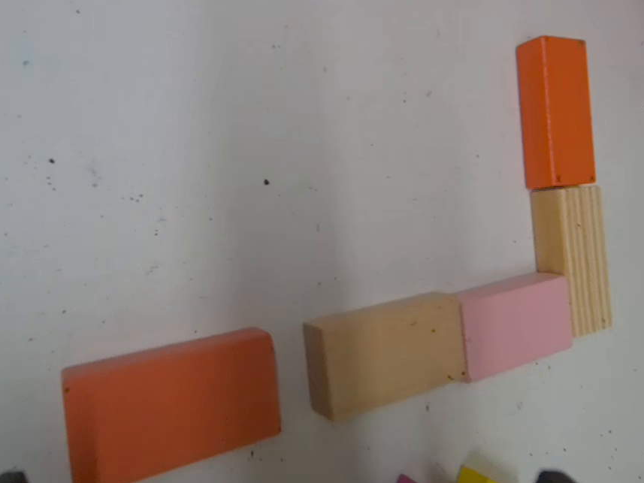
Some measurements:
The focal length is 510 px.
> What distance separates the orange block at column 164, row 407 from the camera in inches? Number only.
6
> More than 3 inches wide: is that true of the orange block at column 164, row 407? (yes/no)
no
